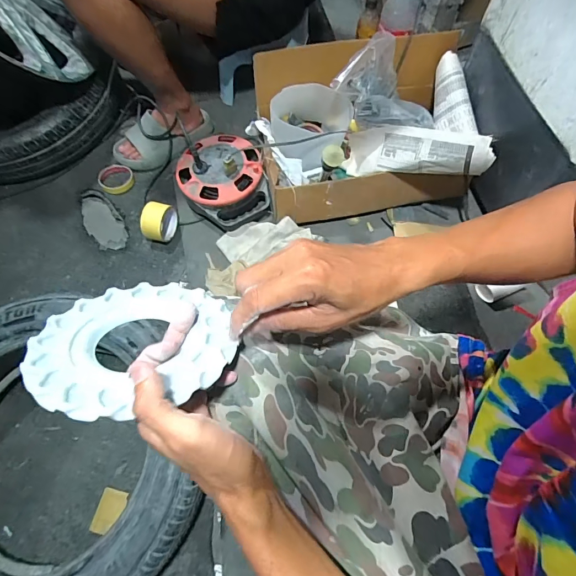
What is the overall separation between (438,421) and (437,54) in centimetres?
81.6

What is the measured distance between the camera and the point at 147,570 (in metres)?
0.523

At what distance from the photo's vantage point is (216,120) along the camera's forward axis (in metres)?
1.068

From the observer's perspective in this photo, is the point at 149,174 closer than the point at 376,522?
No

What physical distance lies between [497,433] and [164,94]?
3.042ft

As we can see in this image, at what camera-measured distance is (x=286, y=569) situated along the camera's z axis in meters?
0.243

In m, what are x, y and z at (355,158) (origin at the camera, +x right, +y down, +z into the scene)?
(0.151, -0.293, 0.840)

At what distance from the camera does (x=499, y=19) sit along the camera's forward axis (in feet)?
2.248

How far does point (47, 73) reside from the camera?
0.778 m

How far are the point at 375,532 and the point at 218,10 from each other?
2.916ft

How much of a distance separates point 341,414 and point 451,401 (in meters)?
0.126

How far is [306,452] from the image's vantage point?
0.308m

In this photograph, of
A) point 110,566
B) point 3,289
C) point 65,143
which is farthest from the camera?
point 65,143

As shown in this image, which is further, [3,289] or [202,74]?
[202,74]

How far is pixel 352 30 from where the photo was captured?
1242 millimetres

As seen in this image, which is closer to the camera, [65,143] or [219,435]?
[219,435]

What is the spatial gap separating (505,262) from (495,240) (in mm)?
25

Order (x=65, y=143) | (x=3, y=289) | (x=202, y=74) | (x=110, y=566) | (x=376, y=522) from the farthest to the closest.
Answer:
(x=202, y=74) → (x=65, y=143) → (x=3, y=289) → (x=110, y=566) → (x=376, y=522)

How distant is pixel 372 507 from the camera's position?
29.3 centimetres

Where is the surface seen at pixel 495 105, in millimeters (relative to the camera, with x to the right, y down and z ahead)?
(422, -372, 761)

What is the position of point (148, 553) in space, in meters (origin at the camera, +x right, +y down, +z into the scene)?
(-0.194, 0.366, 0.517)

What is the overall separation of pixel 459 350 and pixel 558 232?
0.524 ft

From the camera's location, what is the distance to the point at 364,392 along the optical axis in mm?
365
